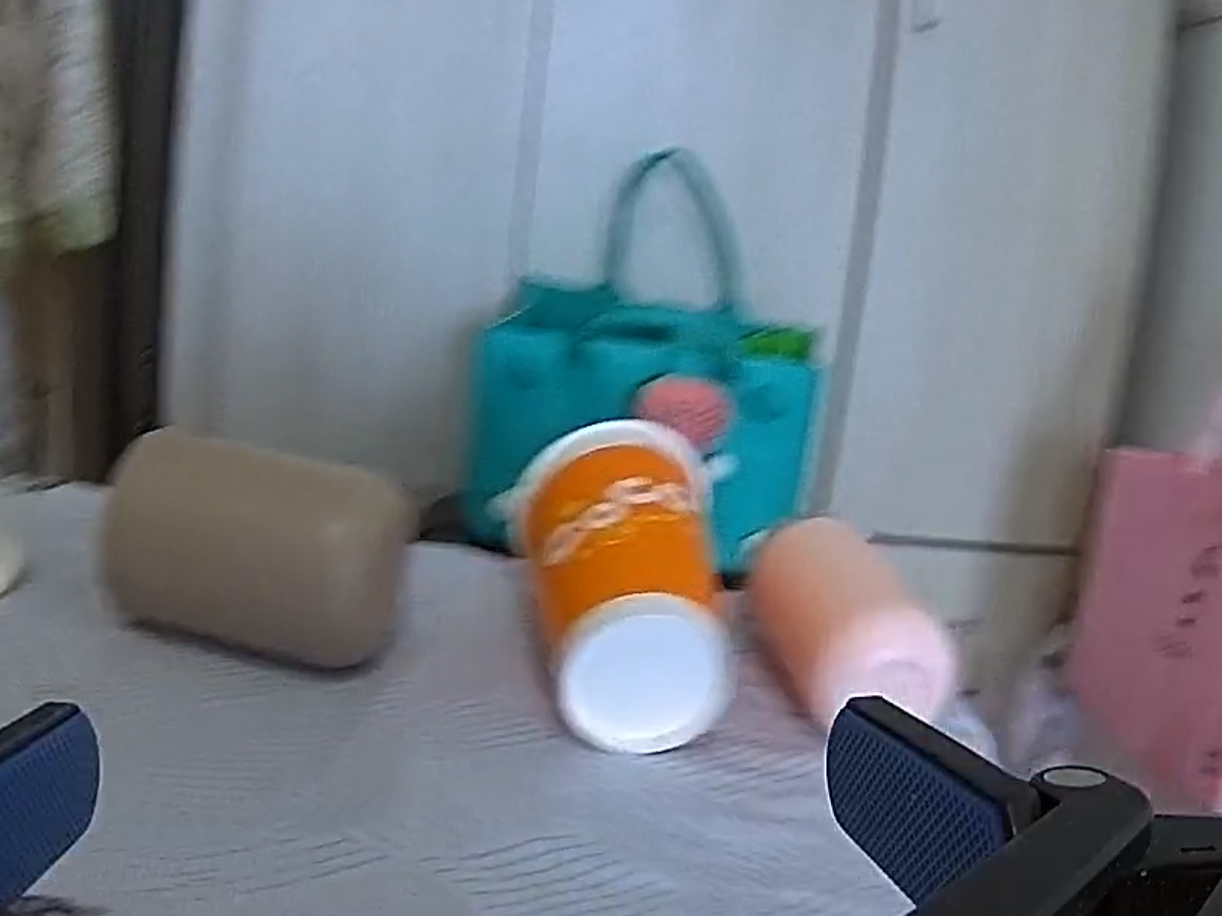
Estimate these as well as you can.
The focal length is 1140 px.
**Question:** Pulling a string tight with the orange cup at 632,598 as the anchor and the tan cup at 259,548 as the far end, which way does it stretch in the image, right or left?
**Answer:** left

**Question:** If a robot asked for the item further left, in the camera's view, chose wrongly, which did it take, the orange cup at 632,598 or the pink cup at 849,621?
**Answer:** the pink cup

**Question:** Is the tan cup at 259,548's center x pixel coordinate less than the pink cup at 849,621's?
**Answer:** yes

